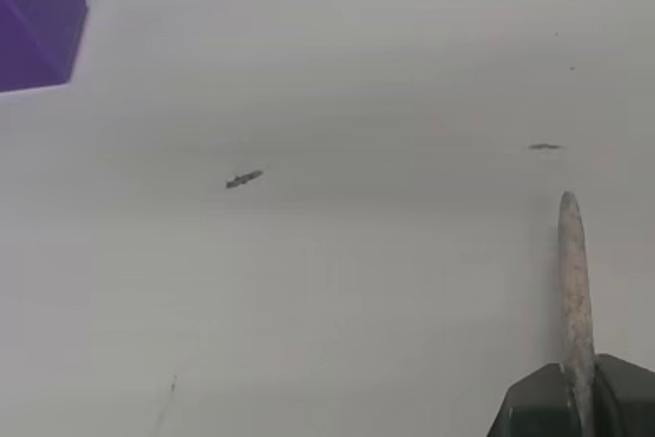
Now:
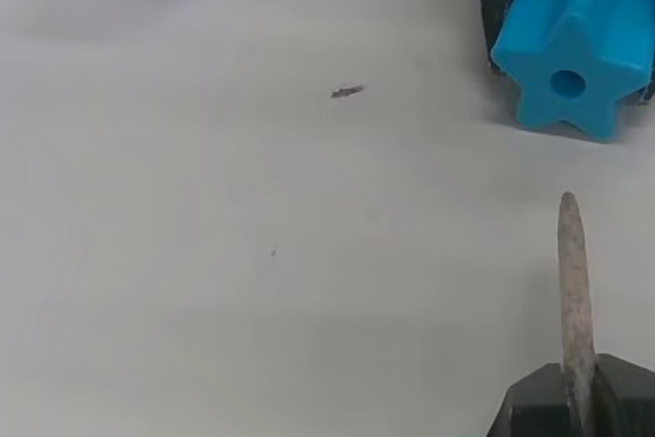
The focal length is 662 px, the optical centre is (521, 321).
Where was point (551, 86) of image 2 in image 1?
moved
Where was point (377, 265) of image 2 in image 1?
[308, 387]
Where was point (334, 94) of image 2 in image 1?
[229, 184]
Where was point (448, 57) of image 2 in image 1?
[359, 124]
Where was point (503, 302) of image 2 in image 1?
[467, 408]
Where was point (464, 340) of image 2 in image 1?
out of view
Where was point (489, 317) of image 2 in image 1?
[454, 430]
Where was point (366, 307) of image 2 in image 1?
out of view
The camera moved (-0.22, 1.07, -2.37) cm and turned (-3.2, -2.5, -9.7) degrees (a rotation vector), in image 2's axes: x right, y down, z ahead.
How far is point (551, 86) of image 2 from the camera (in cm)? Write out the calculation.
In image 1: it moved, so can't triangulate
Estimated depth ≈ 13.7 cm
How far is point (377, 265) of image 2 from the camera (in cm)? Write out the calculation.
In image 1: (308, 387)
Lens distortion: small
With the camera's turn undone = (308, 387) rotated by (3.2, 2.5, 9.7) degrees = (335, 316)
Parallax in y = 316 − 265 = 51 px
Pixels from centre = 316 − 321 = -5 px
Depth = (focal length × move down − pixels from centre × move ahead) ÷ parallax = (662 × 1.07 − (-5) × (-2.37)) ÷ 51 = (708.34 − 11.85) ÷ 51 = 696.49 ÷ 51 = 13.7 cm
